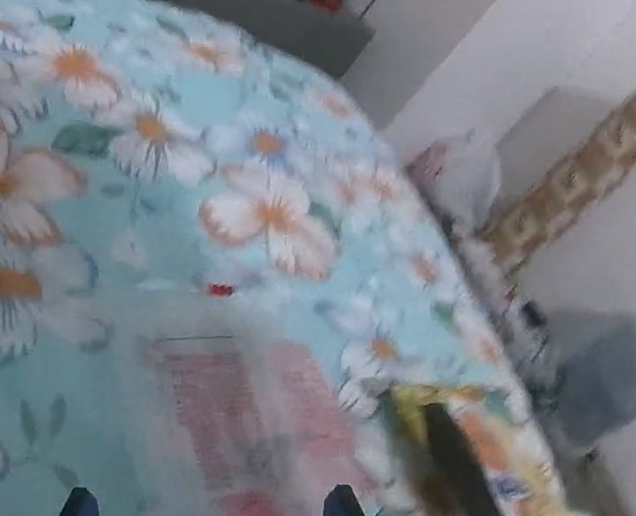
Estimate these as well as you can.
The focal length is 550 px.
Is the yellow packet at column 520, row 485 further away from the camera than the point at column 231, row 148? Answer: no
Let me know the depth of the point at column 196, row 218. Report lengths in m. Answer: 0.24 m
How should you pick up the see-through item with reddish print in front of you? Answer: Pinch an edge gently
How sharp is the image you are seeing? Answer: Blurry and soft
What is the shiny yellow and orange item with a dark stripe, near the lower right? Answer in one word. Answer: Packet
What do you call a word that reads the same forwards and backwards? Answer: A palindrome
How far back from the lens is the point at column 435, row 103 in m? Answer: 1.35 m
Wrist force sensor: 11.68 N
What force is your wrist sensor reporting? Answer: Your wrist force sensor reports 11.68 N.
